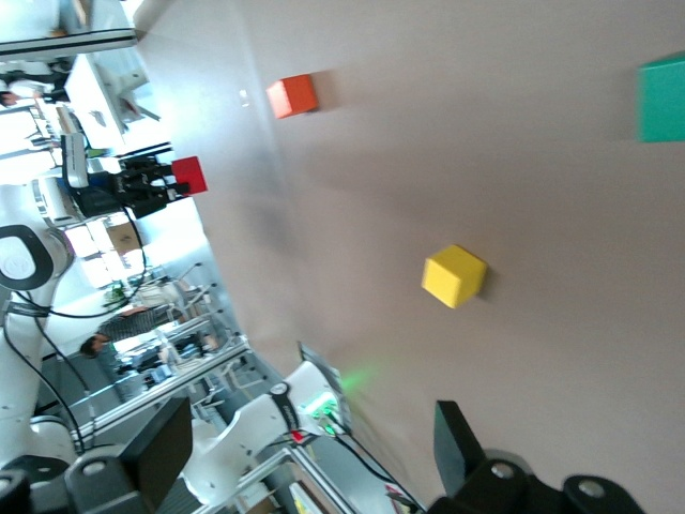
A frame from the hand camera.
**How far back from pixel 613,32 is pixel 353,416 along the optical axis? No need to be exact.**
729 mm.

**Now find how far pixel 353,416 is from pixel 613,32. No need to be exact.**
935 mm.

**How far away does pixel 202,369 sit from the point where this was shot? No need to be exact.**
1607 mm.

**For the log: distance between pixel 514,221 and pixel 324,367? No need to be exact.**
740 mm.

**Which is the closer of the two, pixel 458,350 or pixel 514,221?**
Pixel 514,221.

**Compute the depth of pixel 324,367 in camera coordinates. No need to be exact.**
1061 mm.

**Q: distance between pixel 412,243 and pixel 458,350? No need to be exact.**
168 mm.

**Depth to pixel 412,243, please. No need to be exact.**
585 mm.

